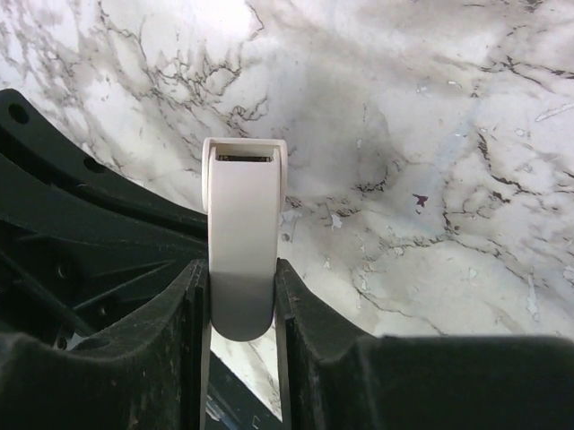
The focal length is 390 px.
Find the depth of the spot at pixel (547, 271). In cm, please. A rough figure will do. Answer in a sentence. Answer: The spot at pixel (547, 271) lies at roughly 16 cm from the camera.
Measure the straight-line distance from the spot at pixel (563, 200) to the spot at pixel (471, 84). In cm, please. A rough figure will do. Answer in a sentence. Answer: The estimated distance from the spot at pixel (471, 84) to the spot at pixel (563, 200) is 5 cm.
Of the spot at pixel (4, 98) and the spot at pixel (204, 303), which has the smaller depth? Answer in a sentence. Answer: Between the spot at pixel (4, 98) and the spot at pixel (204, 303), the one closer to the camera is the spot at pixel (204, 303).
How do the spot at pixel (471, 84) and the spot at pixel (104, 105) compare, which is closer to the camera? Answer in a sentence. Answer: Of the spot at pixel (471, 84) and the spot at pixel (104, 105), the lower depth value goes to the spot at pixel (471, 84).
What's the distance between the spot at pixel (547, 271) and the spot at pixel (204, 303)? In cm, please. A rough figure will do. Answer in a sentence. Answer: From the spot at pixel (547, 271) to the spot at pixel (204, 303) it is 13 cm.
